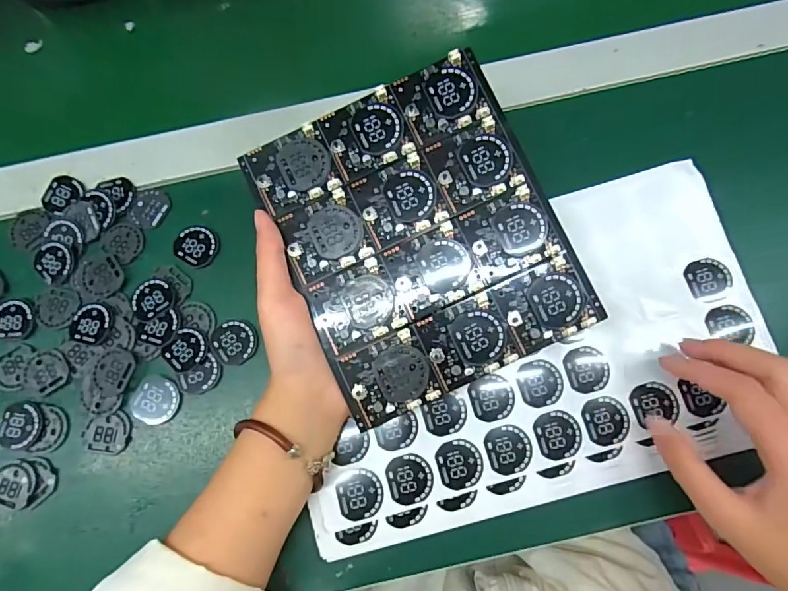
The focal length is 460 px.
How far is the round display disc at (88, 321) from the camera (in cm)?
32.0
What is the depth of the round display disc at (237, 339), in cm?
31.6
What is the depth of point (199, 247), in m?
0.330
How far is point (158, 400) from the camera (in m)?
0.306
